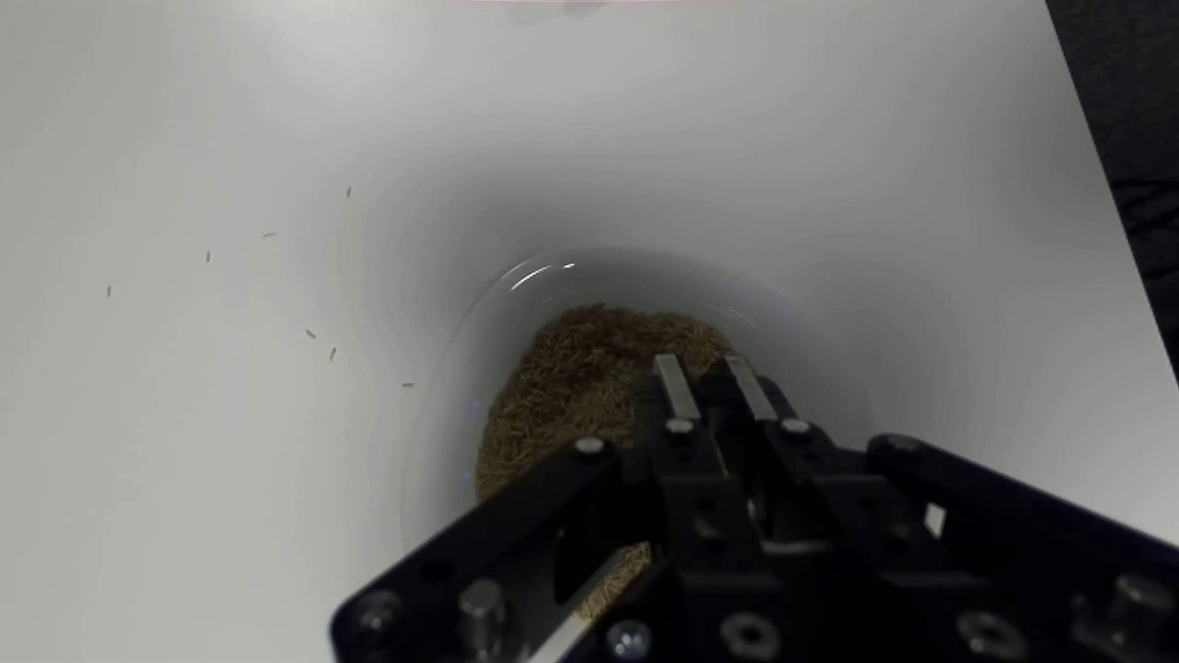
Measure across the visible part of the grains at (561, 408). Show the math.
Real span ≈ 13.2 cm
Edges: (476, 489), (664, 313)
Apparent span = √((664 - 476)² + (489 - 313)²) = 258 px
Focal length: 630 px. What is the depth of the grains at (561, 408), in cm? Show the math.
Depth = focal length · real span / apparent span = 630 · 13.2 / 258 = 32.2 cm
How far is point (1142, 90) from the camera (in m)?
1.173
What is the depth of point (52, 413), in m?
0.368
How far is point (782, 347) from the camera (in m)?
0.341
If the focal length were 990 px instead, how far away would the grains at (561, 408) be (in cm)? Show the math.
Depth = focal length · real span / apparent span = 990 · 13.2 / 258 = 50.7 cm
